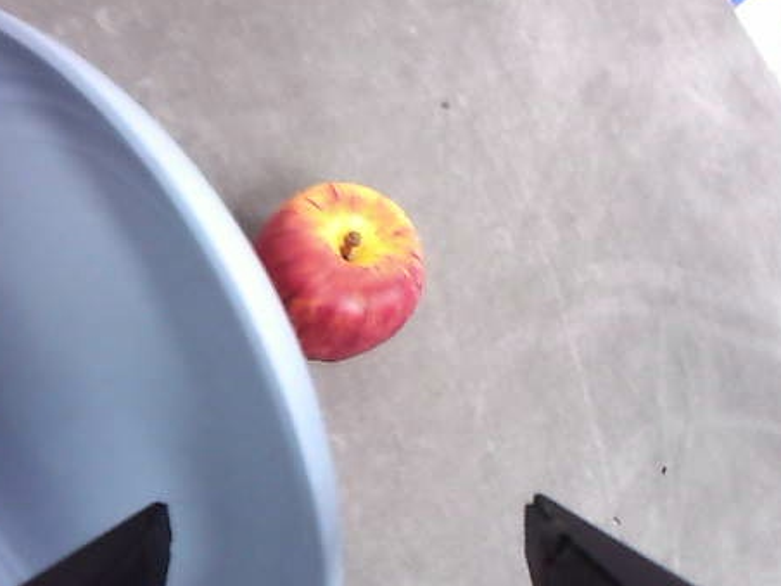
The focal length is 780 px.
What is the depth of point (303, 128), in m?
0.417
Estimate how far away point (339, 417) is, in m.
0.371
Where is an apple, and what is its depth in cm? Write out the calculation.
Location: (339, 268)
Edges: (311, 186), (383, 341)
Apparent span = √((383 - 311)² + (341 - 186)²) = 171 px
Real span ≈ 7.4 cm
Depth = focal length · real span / apparent span = 780 · 7.4 / 171 = 33.8 cm
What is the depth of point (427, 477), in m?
0.384
